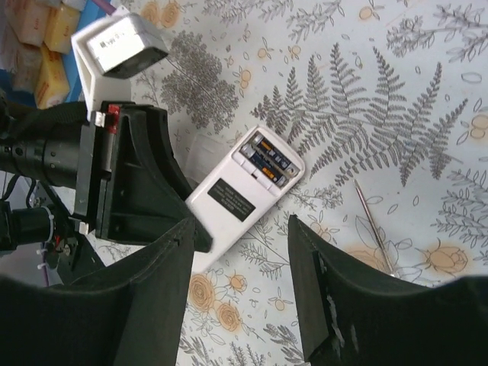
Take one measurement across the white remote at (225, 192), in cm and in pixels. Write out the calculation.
True span ≈ 5.4 cm
Endpoints: (207, 174), (255, 223)
Span in the image = sqrt((255 - 207)^2 + (223 - 174)^2) = 69 px
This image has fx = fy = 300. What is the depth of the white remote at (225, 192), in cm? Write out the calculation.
Distance = focal length * true span / span in the image = 300 * 5.4 / 69 = 23.5 cm
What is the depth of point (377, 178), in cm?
20.6
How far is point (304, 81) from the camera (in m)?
0.238
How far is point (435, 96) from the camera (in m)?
0.185
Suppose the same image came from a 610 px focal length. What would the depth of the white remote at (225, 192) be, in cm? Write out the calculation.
Distance = focal length * true span / span in the image = 610 * 5.4 / 69 = 47.7 cm
